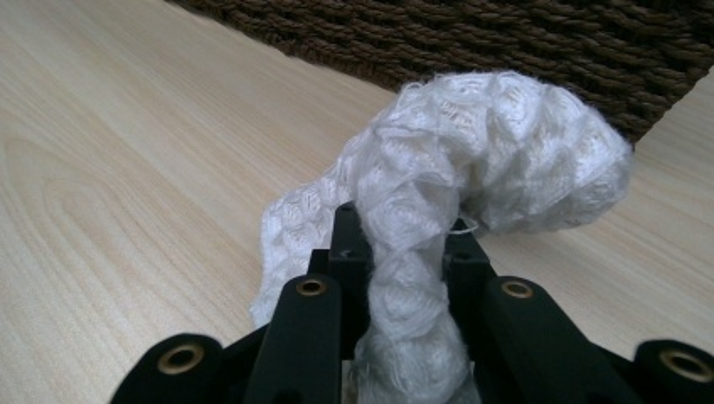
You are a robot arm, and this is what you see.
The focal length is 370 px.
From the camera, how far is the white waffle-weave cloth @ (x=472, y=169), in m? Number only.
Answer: 0.083
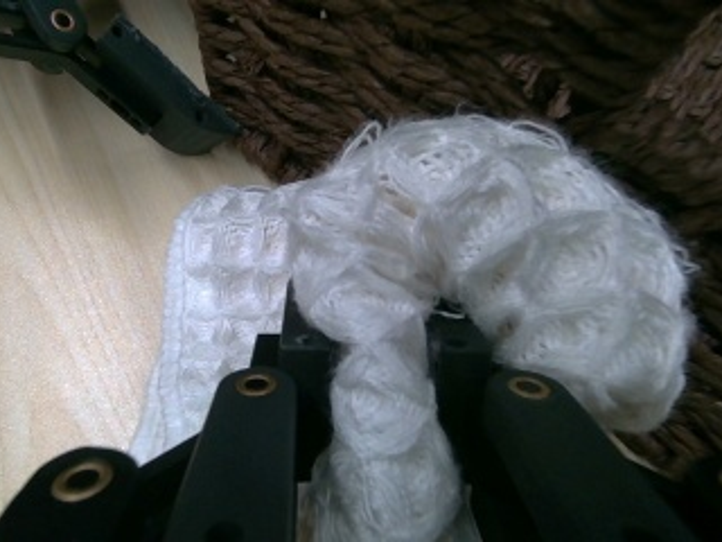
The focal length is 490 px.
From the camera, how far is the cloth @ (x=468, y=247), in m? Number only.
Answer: 0.083
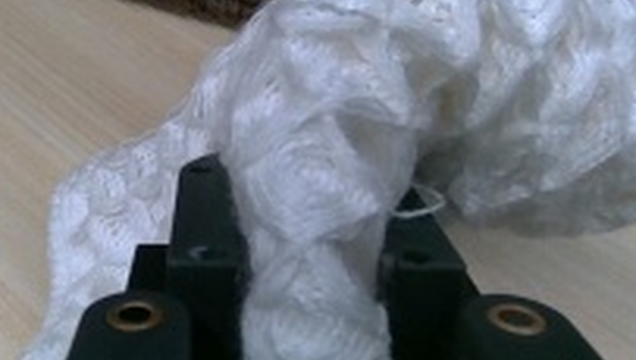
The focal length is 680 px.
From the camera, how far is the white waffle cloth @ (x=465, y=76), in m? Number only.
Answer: 0.088
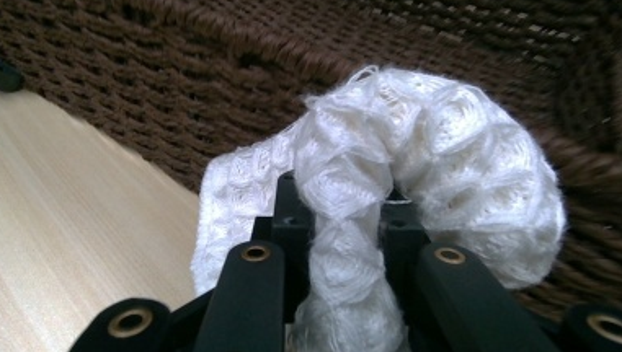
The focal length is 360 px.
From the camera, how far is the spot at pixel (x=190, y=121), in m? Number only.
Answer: 0.159
